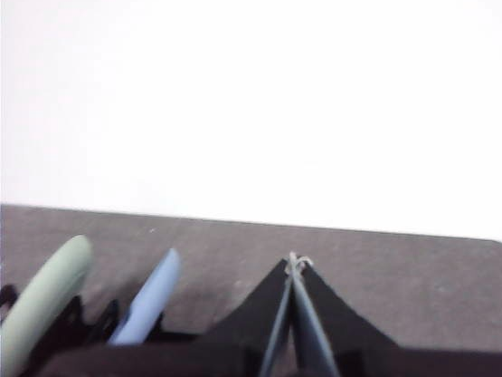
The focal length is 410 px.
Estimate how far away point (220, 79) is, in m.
0.73
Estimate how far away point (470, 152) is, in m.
0.75
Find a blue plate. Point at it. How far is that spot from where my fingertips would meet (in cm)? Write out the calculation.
Where the fingertips would meet: at (299, 287), depth ≈ 12.3 cm
Blue plate: at (149, 300), depth ≈ 42.7 cm
Ahead = object depth - fingertip depth = 42.7 - 12.3 = 30.4 cm
Right of the fingertips ≈ -15.4 cm
Down from the fingertips ≈ 8.7 cm
Total distance = sqrt(ahead^2 + right^2 + down^2) = sqrt(30.4^2 + (-15.4)^2 + 8.7^2) = 35.2 cm
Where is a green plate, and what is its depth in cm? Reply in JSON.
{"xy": [41, 309], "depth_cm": 42.5}
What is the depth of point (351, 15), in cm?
66.5
